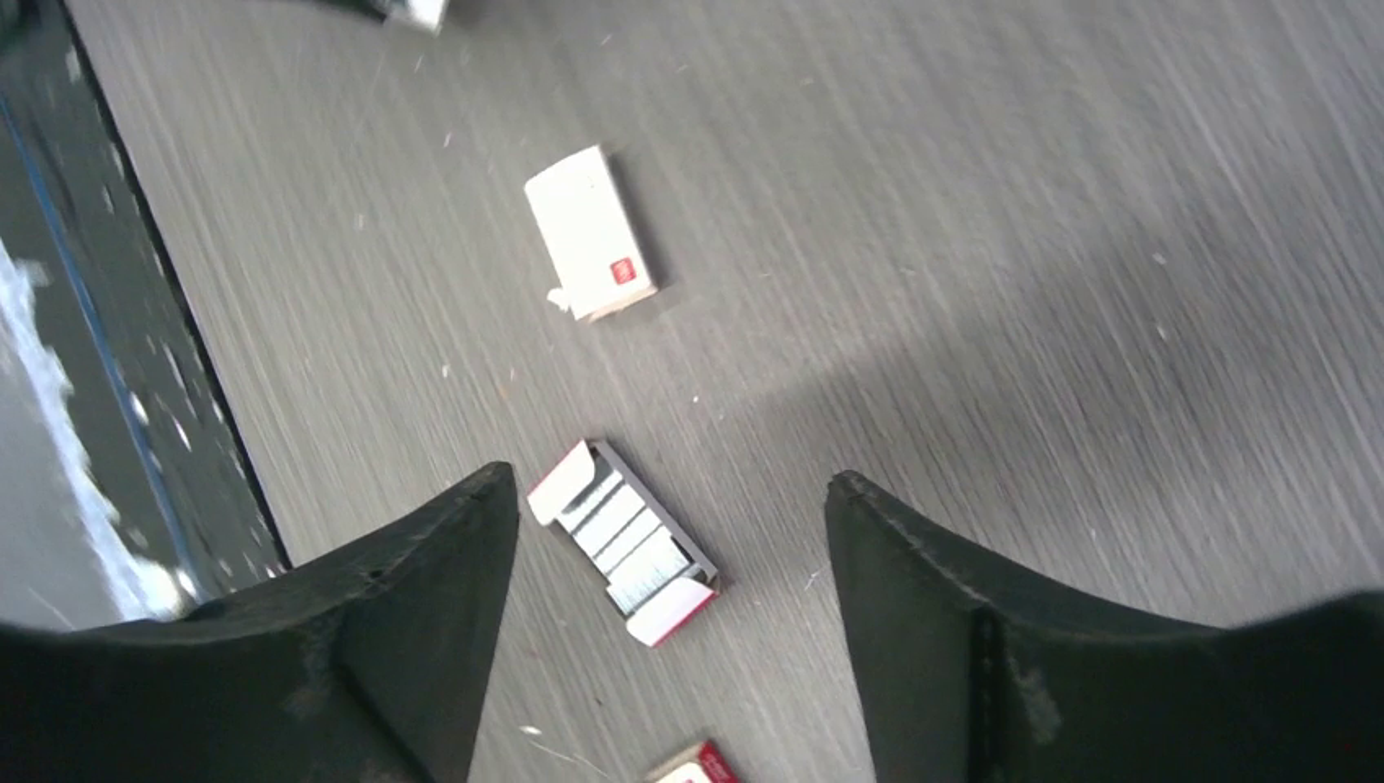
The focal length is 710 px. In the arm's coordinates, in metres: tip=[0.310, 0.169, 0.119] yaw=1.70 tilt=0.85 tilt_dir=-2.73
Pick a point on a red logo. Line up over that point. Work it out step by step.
Red logo: pixel (622, 268)
Where the gripper would land: (764, 431)
Offset right in the picture ≈ -0.048 m
Offset up in the picture ≈ 0.058 m
Picture right, in the arm's axes = (cos(yaw), sin(yaw)) = (cos(1.70), sin(1.70)) = (-0.129, 0.992)
Picture up, in the arm's axes = (-sin(yaw), cos(yaw)) = (-0.992, -0.129)
Move = offset right × picture right + offset up × picture up = -0.048 × (-0.129, 0.992) + 0.058 × (-0.992, -0.129) = (-0.051, -0.055) m
New position = tip + move = (0.310, 0.169) + (-0.051, -0.055) = (0.259, 0.114) m
Distance to move = √((-0.051)² + (-0.055)²) = 0.075 m
Already lined up (within 0.02 m)? 0.075 ≥ 0.02, so no
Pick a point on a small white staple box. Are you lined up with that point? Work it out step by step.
Small white staple box: pixel (573, 196)
Where the gripper would land: (764, 431)
Offset right in the picture ≈ -0.066 m
Offset up in the picture ≈ 0.083 m
Picture right, in the arm's axes = (cos(yaw), sin(yaw)) = (cos(1.70), sin(1.70)) = (-0.129, 0.992)
Picture up, in the arm's axes = (-sin(yaw), cos(yaw)) = (-0.992, -0.129)
Move = offset right × picture right + offset up × picture up = -0.066 × (-0.129, 0.992) + 0.083 × (-0.992, -0.129) = (-0.074, -0.076) m
New position = tip + move = (0.310, 0.169) + (-0.074, -0.076) = (0.236, 0.093) m
Distance to move = √((-0.074)² + (-0.076)²) = 0.106 m
Lined up (within 0.02 m)? 0.106 ≥ 0.02, so no
